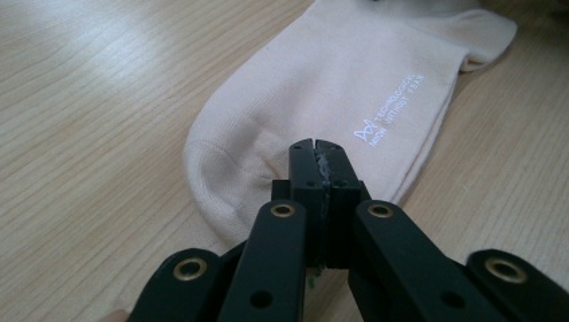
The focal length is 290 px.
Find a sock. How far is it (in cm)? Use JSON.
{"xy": [346, 83], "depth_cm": 13.5}
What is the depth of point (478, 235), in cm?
10.7
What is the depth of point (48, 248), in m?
0.10
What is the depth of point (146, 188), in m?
0.11
